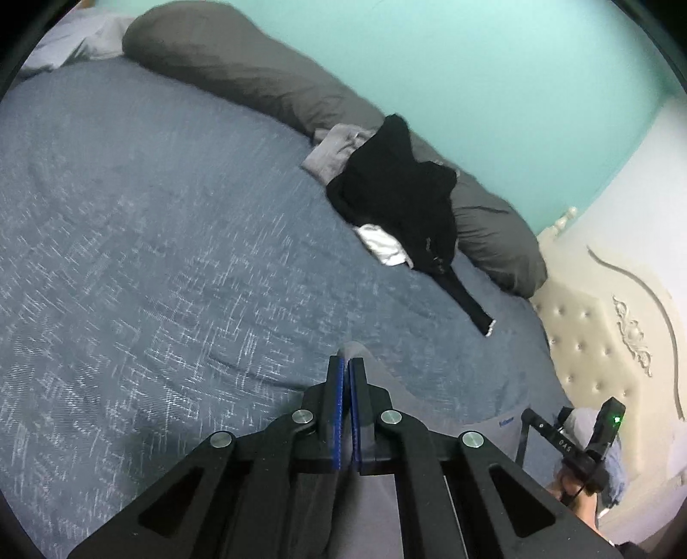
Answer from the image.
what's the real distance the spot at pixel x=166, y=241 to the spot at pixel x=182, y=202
6.4 cm
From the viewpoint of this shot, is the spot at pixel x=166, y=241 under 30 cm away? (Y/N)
Y
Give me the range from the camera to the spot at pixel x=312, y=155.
47.7 cm
